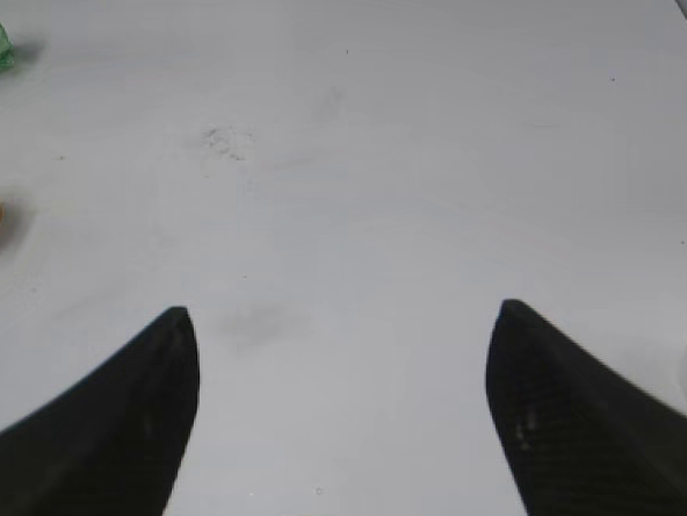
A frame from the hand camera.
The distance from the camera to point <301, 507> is thirty-one centimetres.
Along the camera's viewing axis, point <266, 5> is fifty-nine centimetres out.
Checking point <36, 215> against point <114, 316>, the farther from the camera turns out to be point <36, 215>.
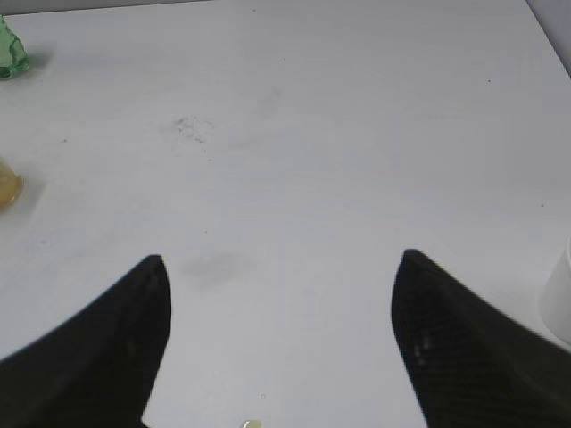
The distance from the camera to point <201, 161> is forty-five centimetres.
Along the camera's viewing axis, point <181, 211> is forty-one centimetres out.
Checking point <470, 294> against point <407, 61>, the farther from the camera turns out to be point <407, 61>.
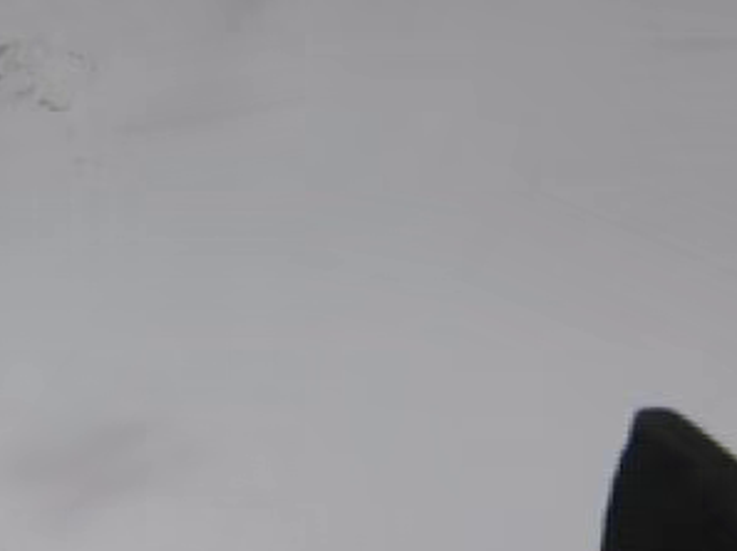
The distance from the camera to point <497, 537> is thirty-five centimetres.
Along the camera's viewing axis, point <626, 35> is forty-seven centimetres out.
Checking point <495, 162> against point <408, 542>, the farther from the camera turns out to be point <495, 162>.
